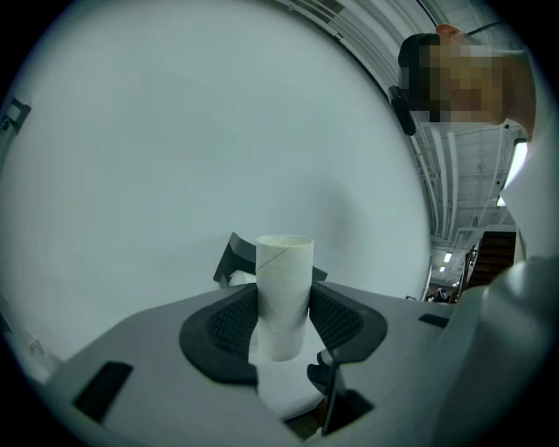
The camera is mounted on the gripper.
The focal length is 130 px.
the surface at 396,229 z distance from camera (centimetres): 59.4
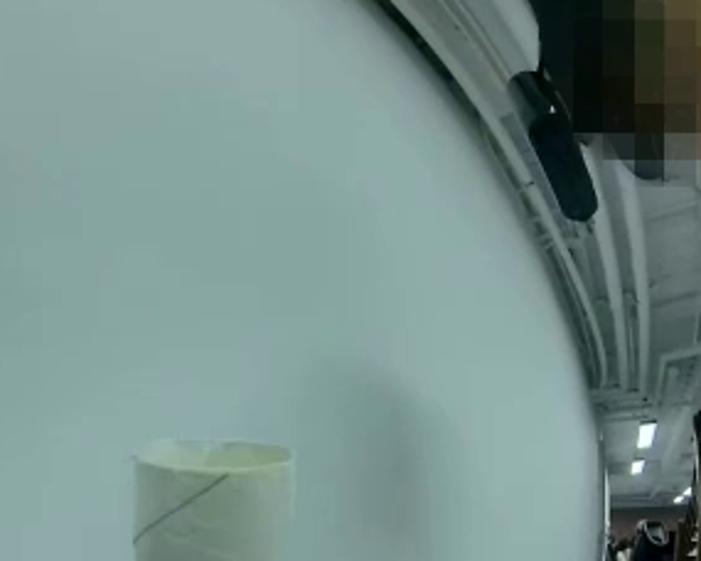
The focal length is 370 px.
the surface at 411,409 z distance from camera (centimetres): 40.3
